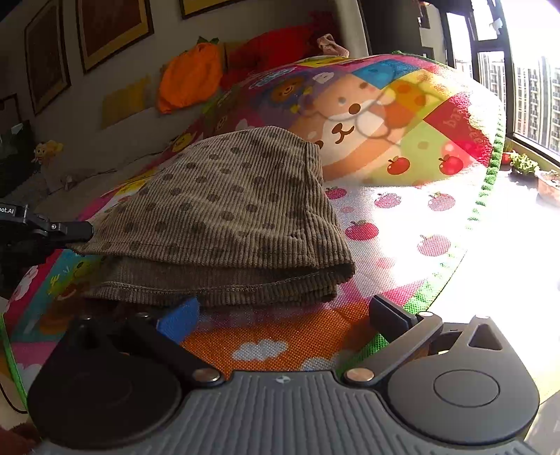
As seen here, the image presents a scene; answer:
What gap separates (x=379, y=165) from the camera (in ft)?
1.013

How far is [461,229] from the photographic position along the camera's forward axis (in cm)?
18.8

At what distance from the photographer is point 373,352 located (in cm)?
12.6

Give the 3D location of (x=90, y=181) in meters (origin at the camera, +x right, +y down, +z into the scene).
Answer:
(-1.112, -0.326, 1.183)

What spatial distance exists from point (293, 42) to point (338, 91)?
674 millimetres

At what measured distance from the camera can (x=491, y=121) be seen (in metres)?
0.226

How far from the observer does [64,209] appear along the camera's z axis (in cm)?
91.6

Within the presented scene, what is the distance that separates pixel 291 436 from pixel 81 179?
1.851 m

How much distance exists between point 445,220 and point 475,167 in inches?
3.53

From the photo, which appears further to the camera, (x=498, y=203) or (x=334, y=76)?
(x=334, y=76)

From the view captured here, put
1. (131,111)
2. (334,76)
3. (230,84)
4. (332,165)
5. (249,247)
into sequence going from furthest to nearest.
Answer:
(131,111), (230,84), (334,76), (332,165), (249,247)

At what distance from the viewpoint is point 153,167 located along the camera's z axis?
2.755ft

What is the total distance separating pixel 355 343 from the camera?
135 mm

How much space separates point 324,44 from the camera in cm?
72.5

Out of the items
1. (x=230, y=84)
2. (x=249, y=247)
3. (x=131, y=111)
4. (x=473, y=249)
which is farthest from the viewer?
(x=131, y=111)

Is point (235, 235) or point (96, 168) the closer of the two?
point (235, 235)

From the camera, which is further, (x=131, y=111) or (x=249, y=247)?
(x=131, y=111)

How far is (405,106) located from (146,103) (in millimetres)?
1575

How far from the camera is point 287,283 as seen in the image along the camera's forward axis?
0.146m

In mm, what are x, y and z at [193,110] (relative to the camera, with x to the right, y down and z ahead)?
(-440, -622, 1116)

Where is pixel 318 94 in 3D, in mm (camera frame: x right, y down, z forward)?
(65, -266, 431)

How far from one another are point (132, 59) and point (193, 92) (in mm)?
709

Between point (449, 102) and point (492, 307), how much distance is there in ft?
0.935
